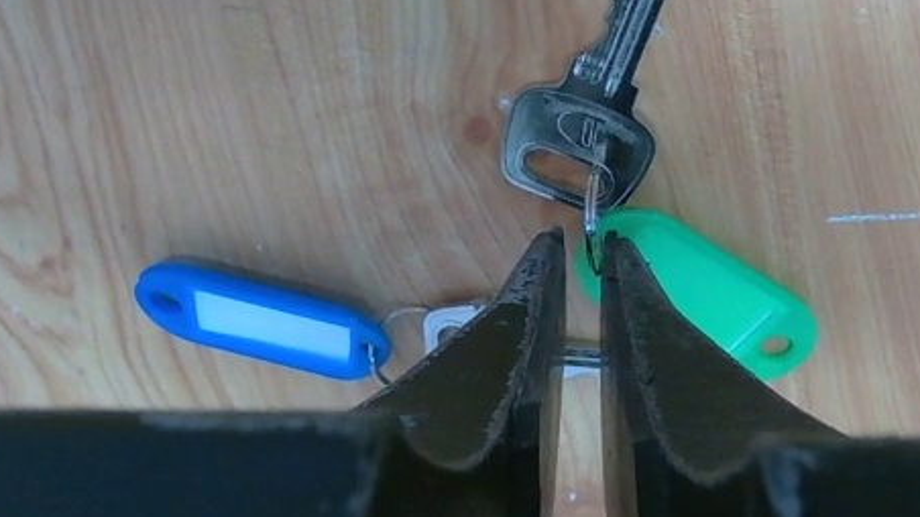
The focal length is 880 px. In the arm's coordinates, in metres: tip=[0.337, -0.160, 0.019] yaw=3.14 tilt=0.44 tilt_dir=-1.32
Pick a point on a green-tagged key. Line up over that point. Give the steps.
Green-tagged key: pixel (609, 88)
Going straight down, the gripper lands at: (589, 224)
Offset right in the picture ≈ 0.003 m
Offset up in the picture ≈ 0.027 m
Picture right, in the arm's axes = (cos(yaw), sin(yaw)) = (cos(3.14), sin(3.14)) = (-1.000, 0.002)
Picture up, in the arm's axes = (-sin(yaw), cos(yaw)) = (-0.002, -1.000)
Move = offset right · picture right + offset up · picture up = 0.003 · (-1.000, 0.002) + 0.027 · (-0.002, -1.000) = (-0.003, -0.027) m
New position = tip + move = (0.337, -0.160) + (-0.003, -0.027) = (0.334, -0.187) m
Length of the move = √((-0.003)² + (-0.027)²) = 0.027 m
Lined up before moving (within 0.02 m)? 0.027 ≥ 0.02, so no
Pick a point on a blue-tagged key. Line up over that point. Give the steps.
Blue-tagged key: pixel (261, 318)
Going straight down, the gripper lands at: (589, 224)
Offset right in the picture ≈ -0.060 m
Offset up in the picture ≈ -0.019 m
Picture right, in the arm's axes = (cos(yaw), sin(yaw)) = (cos(3.14), sin(3.14)) = (-1.000, 0.002)
Picture up, in the arm's axes = (-sin(yaw), cos(yaw)) = (-0.002, -1.000)
Move = offset right · picture right + offset up · picture up = -0.060 · (-1.000, 0.002) + (-0.019) · (-0.002, -1.000) = (0.060, 0.019) m
New position = tip + move = (0.337, -0.160) + (0.060, 0.019) = (0.397, -0.141) m
Length of the move = √(0.060² + 0.019²) = 0.063 m
Lined up before moving (within 0.02 m)? 0.063 ≥ 0.02, so no
